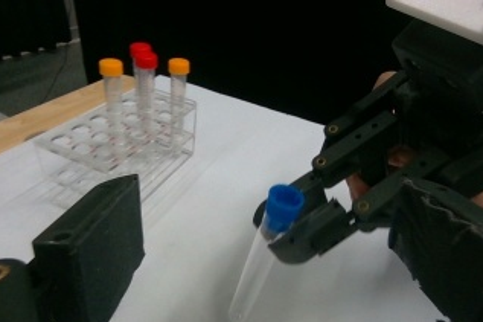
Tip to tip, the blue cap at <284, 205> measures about 0.9 inches.
